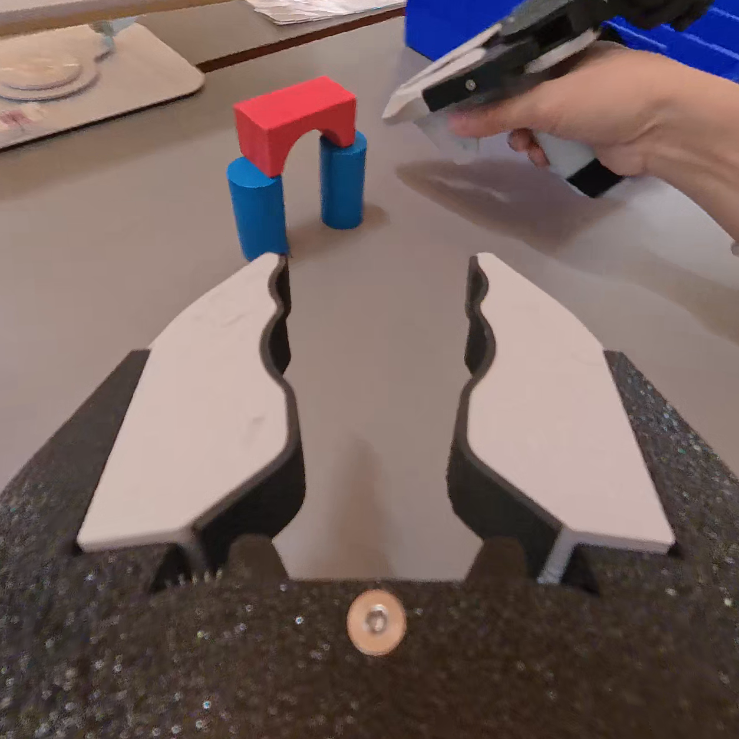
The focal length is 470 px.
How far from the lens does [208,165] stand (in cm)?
33.7

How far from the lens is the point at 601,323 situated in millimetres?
289

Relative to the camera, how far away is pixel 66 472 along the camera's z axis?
0.237 ft

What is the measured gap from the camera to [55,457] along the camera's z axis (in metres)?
0.074

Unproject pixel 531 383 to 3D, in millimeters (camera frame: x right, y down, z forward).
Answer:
(29, 1, 84)

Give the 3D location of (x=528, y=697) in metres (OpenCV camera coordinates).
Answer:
(0.015, 0.029, 0.049)

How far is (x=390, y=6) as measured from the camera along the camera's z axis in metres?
0.517

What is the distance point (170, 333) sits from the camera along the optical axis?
96 mm

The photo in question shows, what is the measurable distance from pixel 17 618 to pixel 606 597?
0.217 feet

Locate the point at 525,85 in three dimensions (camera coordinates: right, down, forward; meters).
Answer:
(0.086, -0.159, 0.237)

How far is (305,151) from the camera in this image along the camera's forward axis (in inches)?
13.97

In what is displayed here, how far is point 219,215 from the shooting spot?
1.023ft

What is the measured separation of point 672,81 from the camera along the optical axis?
216 mm

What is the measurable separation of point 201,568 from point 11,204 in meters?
0.342

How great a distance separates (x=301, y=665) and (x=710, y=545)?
51mm
